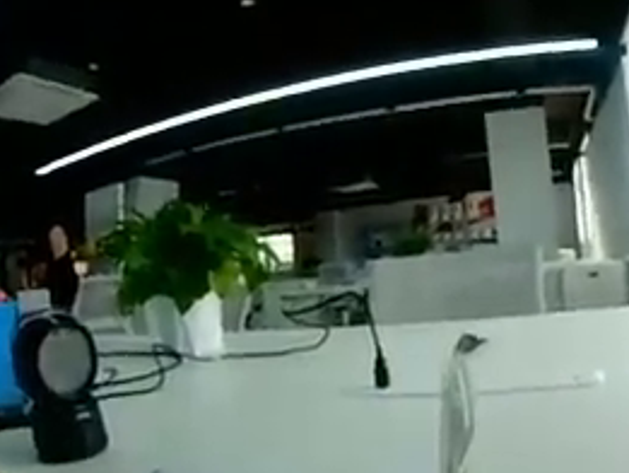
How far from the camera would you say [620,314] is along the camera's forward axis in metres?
0.807

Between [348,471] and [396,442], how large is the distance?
6.4cm

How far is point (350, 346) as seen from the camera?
927mm

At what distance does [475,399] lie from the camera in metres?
0.486

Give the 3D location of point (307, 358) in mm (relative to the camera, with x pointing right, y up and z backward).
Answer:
(-17, -203, -849)

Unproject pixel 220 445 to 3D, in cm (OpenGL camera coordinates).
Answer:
(-9.7, -18.9, -44.6)

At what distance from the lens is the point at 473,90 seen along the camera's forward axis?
455.2 cm

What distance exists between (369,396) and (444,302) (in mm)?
697

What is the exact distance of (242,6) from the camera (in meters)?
3.250

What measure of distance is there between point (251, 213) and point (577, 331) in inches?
185.21

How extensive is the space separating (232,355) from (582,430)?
28.05 inches

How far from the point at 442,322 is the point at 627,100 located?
12.529ft

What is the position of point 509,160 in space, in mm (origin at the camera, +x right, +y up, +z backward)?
(1922, 781, -4796)

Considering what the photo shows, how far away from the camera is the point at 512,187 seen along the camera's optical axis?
477.1 cm

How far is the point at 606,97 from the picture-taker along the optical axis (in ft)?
14.298

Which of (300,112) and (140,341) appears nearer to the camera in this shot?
(140,341)

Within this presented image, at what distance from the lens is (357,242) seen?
5081 millimetres

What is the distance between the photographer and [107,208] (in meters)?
5.149

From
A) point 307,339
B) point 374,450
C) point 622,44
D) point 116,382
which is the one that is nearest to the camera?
point 374,450

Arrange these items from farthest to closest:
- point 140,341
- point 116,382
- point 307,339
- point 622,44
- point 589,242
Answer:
point 589,242
point 622,44
point 140,341
point 307,339
point 116,382

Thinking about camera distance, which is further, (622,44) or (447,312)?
(622,44)

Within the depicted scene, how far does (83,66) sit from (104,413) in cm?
382.6

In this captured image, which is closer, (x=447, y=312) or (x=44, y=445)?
(x=44, y=445)
